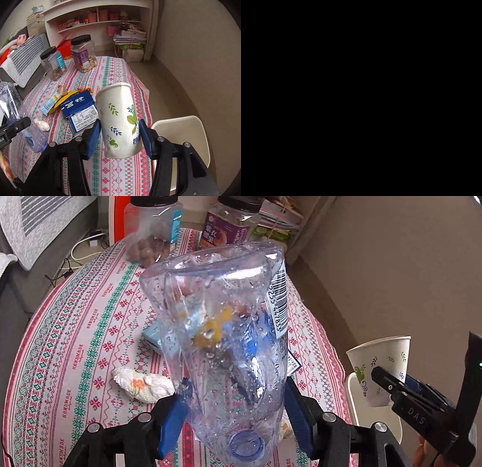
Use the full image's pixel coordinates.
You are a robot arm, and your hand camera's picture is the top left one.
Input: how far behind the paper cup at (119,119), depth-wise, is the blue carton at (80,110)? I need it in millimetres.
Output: 162
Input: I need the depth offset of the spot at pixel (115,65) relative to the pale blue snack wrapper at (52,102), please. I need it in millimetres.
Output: 203
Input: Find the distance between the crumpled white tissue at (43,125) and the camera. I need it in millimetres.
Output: 211
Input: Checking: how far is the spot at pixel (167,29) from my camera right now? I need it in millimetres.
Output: 589
